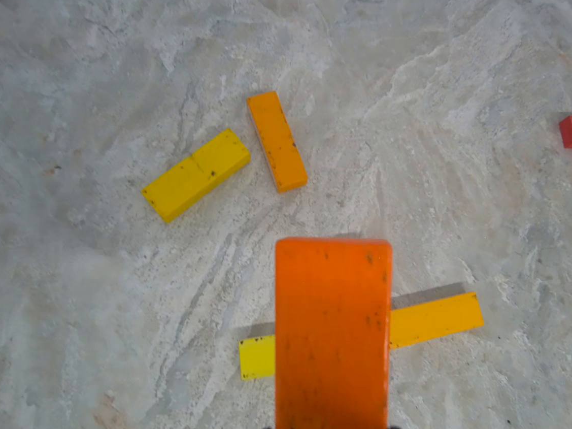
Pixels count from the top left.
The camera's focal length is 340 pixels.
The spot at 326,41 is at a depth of 367mm.
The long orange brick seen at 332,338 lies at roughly 80mm from the camera.
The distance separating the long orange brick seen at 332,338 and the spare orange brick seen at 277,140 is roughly 252mm.
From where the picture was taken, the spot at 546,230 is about 315mm away.
